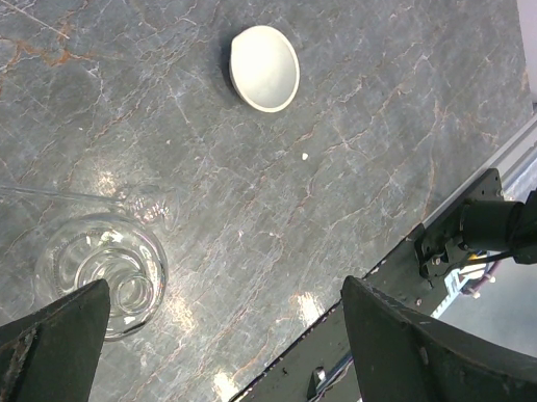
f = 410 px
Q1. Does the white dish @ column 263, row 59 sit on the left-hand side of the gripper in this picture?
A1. Nope

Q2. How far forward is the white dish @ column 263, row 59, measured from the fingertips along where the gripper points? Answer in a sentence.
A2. The along-axis distance from the fingertips to the white dish @ column 263, row 59 works out to 23.4 centimetres.

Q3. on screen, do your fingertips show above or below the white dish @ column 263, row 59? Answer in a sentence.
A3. The fingertips appear below the white dish @ column 263, row 59 in the photo.

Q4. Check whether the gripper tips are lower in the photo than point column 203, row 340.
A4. Nope.

